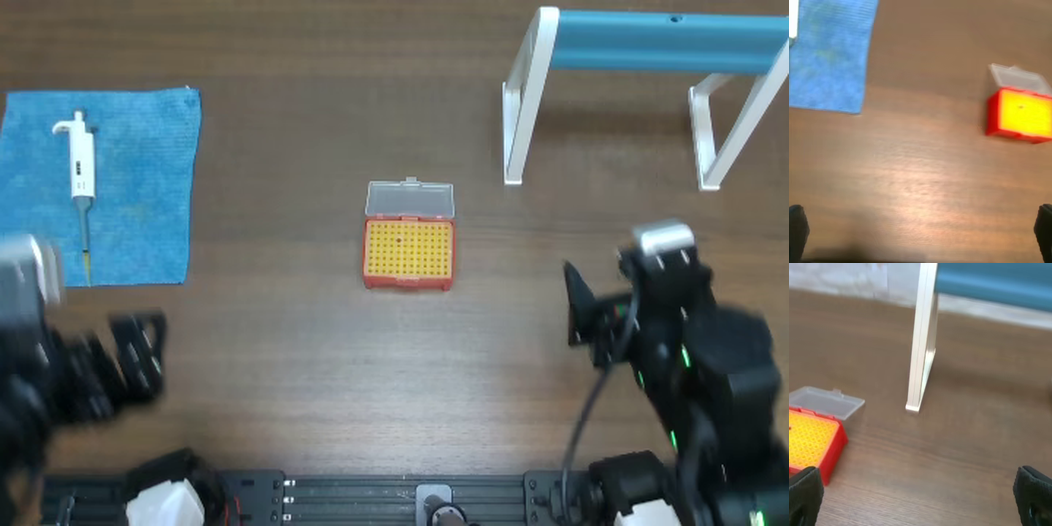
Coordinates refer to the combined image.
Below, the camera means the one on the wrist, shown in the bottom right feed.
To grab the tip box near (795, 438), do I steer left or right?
Left.
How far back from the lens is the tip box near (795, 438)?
Around 34.4 centimeters.
